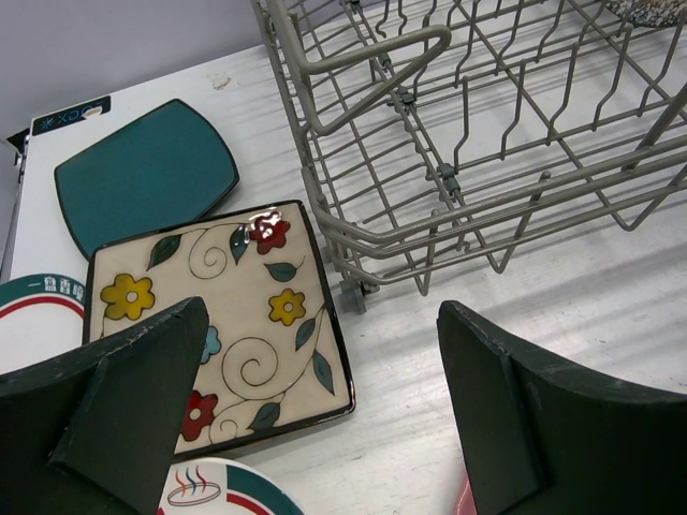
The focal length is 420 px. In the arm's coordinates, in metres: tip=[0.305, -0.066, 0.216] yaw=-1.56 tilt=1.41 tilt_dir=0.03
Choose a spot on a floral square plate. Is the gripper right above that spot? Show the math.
Floral square plate: pixel (273, 378)
Where the gripper would land: (364, 415)
Gap right in the image ~ -0.072 m
Gap up in the image ~ 0.027 m
Image right, in the arm's axes = (cos(yaw), sin(yaw)) = (cos(-1.56), sin(-1.56)) = (0.011, -1.000)
Image up, in the arm's axes = (-sin(yaw), cos(yaw)) = (1.000, 0.011)
Move = gap right * image right + gap up * image up = -0.072 * (0.011, -1.000) + 0.027 * (1.000, 0.011) = (0.026, 0.072) m
Target = tip + move = (0.305, -0.066) + (0.026, 0.072) = (0.331, 0.006) m
Distance to move = sqrt(0.026**2 + 0.072**2) = 0.077 m
Lined up (within 0.02 m)? 0.077 >= 0.02, so no
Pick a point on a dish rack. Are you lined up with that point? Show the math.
Dish rack: pixel (466, 131)
Where the gripper would land: (364, 415)
Gap right in the image ~ 0.102 m
Gap up in the image ~ 0.228 m
Image right, in the arm's axes = (cos(yaw), sin(yaw)) = (cos(-1.56), sin(-1.56)) = (0.011, -1.000)
Image up, in the arm's axes = (-sin(yaw), cos(yaw)) = (1.000, 0.011)
Move = gap right * image right + gap up * image up = 0.102 * (0.011, -1.000) + 0.228 * (1.000, 0.011) = (0.229, -0.099) m
Target = tip + move = (0.305, -0.066) + (0.229, -0.099) = (0.534, -0.165) m
Distance to move = sqrt(0.229**2 + (-0.099)**2) = 0.249 m
Lined up (within 0.02 m)? 0.249 >= 0.02, so no
